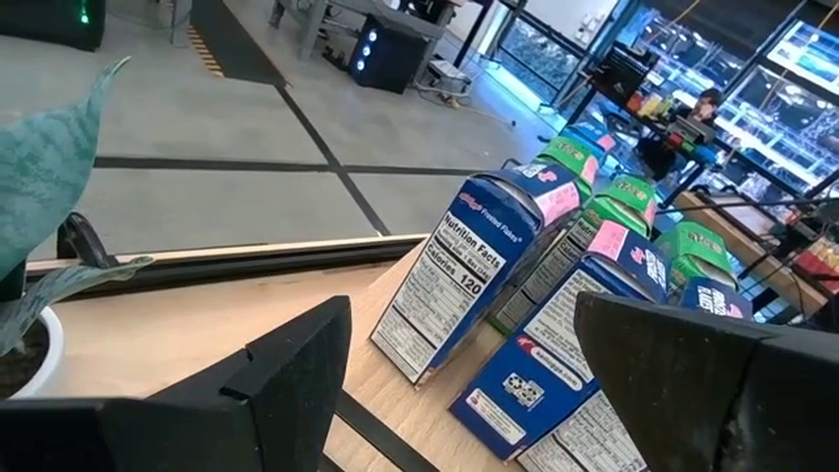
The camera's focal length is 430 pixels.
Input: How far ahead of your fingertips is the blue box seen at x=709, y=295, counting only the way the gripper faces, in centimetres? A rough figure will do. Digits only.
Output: 8
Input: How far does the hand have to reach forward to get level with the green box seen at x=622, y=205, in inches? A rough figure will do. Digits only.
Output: 6
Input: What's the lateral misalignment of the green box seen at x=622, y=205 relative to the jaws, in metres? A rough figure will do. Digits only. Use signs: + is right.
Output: 0.11
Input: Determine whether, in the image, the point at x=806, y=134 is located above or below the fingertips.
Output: above
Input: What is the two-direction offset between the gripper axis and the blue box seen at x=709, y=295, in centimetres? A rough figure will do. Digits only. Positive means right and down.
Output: [12, 4]
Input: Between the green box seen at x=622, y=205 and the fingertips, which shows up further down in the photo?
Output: the fingertips
